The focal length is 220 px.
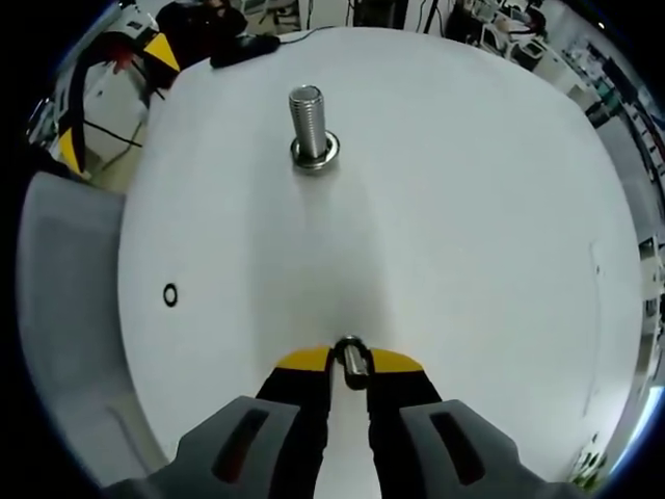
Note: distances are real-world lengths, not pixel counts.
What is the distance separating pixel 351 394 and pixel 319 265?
0.09 metres

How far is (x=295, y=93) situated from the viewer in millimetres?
97

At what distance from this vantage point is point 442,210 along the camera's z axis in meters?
0.15

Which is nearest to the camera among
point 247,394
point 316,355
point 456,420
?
point 456,420

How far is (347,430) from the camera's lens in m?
0.12

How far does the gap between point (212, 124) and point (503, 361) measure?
35.7cm

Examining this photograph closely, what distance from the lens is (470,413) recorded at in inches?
1.86

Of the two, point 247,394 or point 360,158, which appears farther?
point 360,158

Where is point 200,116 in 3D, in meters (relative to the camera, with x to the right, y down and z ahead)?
(-0.163, -0.160, 0.181)

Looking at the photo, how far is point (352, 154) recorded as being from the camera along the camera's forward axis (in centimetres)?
16.4

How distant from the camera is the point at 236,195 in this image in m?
0.16

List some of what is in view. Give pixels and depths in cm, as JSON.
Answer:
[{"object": "white desk", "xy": [468, 229], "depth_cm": 15.2}, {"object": "large bolt", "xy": [310, 116], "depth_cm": 10.7}, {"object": "single washer", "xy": [169, 295], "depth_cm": 14.0}]

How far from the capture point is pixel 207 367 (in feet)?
0.42

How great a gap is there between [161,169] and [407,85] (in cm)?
28.8

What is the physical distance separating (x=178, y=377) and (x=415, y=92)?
363 millimetres

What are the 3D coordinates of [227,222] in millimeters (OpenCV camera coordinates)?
(-86, -24, 152)

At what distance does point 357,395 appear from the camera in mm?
127
